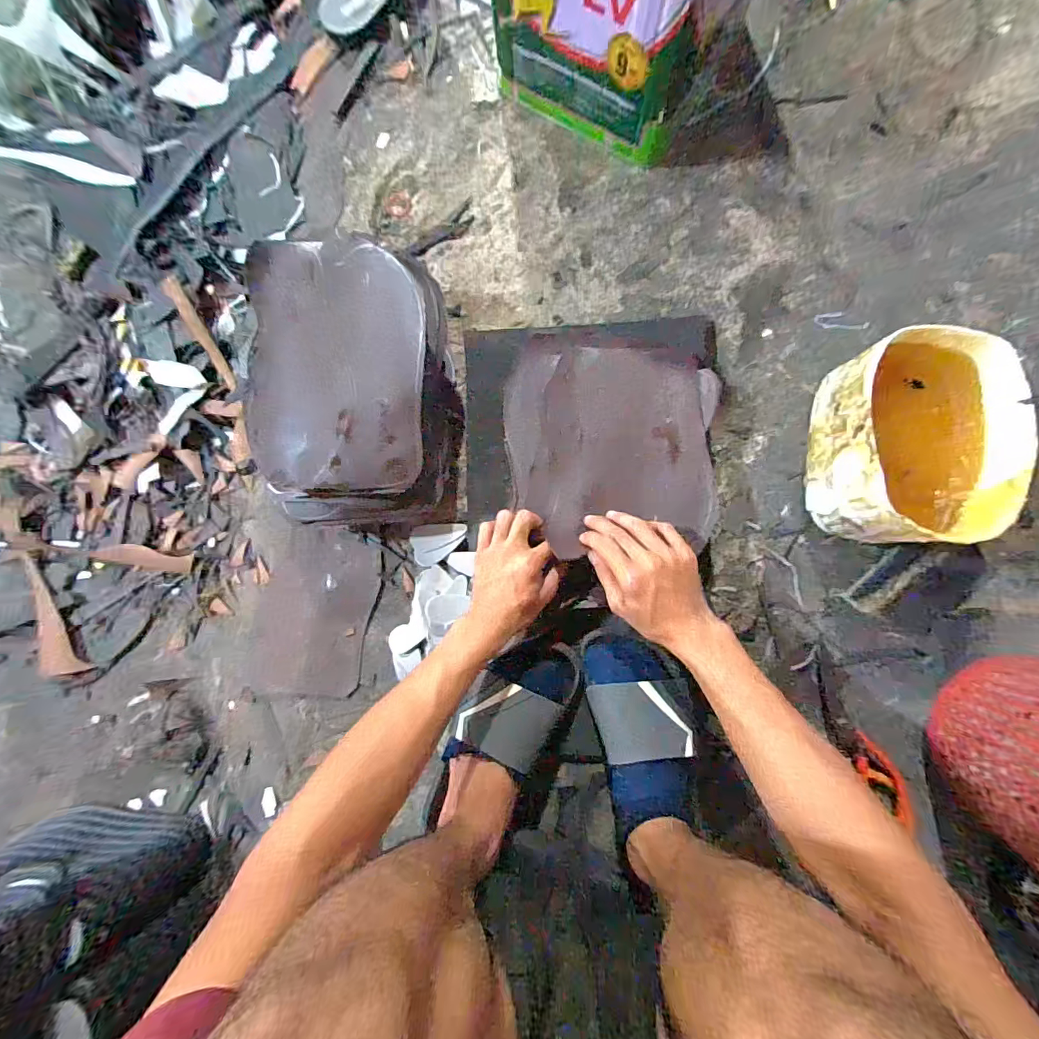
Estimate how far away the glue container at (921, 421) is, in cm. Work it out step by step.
Edge pixels: (808, 434), (1038, 434)
Real size ~ 23.7 cm
Apparent size = 1038 - 808 = 230 px
Focal length ~ 440 px
Distance = focal length * real size / apparent size = 440 * 23.7 / 230 = 45.3 cm
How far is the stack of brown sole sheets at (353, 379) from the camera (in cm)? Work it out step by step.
Edge pixels: (353, 234), (353, 524)
Real size ~ 33.1 cm
Apparent size = 524 - 234 = 290 px
Distance = focal length * real size / apparent size = 440 * 33.1 / 290 = 50.2 cm
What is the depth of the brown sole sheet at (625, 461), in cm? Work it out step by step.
Edge pixels: (575, 343), (575, 559)
Real size ~ 24.1 cm
Apparent size = 559 - 343 = 216 px
Distance = focal length * real size / apparent size = 440 * 24.1 / 216 = 49.1 cm
